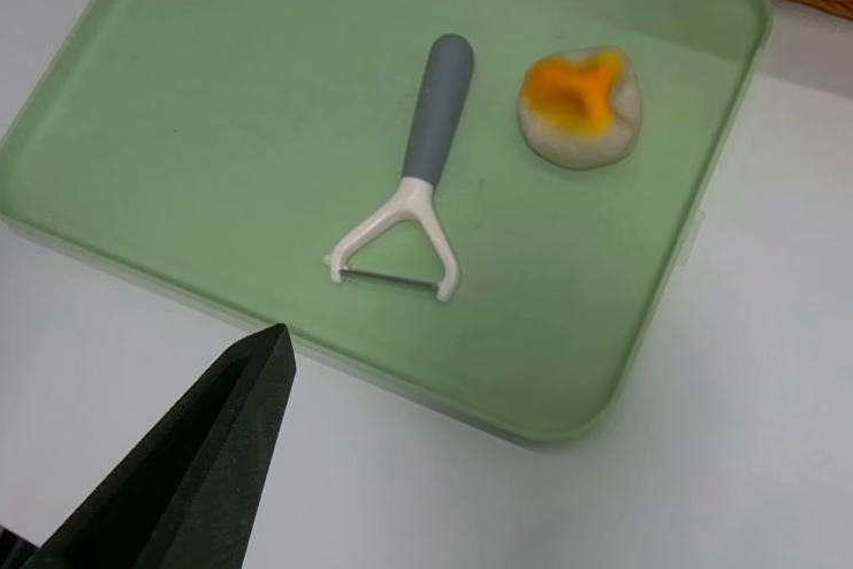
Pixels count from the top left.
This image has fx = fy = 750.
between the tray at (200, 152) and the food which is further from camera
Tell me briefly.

Of the two, the tray at (200, 152) and the food, the farther is the tray.

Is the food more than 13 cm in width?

No

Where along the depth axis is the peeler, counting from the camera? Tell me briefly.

In this image, the depth of the peeler is roughly 38.4 cm.

